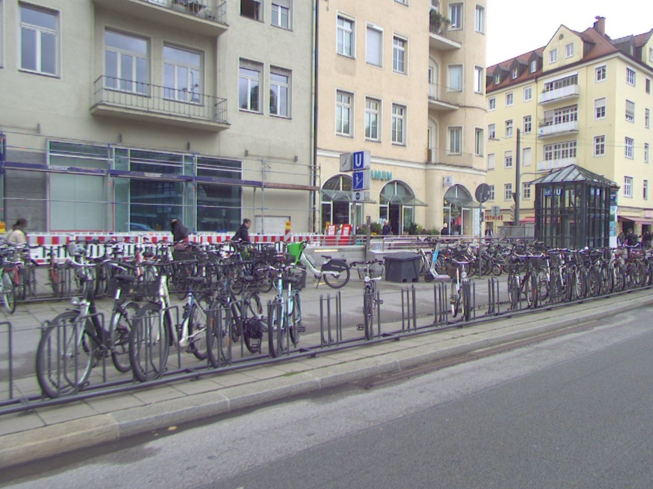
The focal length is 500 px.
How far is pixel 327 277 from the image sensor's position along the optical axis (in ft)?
40.0

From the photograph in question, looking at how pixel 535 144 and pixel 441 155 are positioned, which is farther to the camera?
pixel 535 144

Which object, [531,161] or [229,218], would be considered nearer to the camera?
[229,218]

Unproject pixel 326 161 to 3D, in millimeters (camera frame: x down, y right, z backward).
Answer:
(-3935, 16, -24732)

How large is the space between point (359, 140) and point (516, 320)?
19.2 m

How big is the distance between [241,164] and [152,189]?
395cm

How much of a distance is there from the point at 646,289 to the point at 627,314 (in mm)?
3924

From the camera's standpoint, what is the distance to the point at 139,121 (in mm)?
19291

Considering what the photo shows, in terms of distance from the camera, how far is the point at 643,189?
48.9 m

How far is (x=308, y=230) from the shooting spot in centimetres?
2413

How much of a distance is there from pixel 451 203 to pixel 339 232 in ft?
36.0

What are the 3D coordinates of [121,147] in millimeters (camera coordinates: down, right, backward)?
(-3440, -7515, -18768)

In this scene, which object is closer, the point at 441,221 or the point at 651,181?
the point at 441,221

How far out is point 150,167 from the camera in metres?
19.3

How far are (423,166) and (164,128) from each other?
49.7 ft

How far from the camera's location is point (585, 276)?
10.3m

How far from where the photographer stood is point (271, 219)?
22946mm

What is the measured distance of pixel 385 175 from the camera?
2720 cm

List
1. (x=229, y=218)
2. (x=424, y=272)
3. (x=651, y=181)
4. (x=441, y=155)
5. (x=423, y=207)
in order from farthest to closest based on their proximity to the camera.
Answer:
1. (x=651, y=181)
2. (x=441, y=155)
3. (x=423, y=207)
4. (x=229, y=218)
5. (x=424, y=272)

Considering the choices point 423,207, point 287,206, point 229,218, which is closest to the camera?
point 229,218

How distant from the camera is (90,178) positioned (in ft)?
62.4

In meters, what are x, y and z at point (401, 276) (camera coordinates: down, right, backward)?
(0.85, 2.08, -13.89)

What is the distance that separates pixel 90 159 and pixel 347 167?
32.2ft
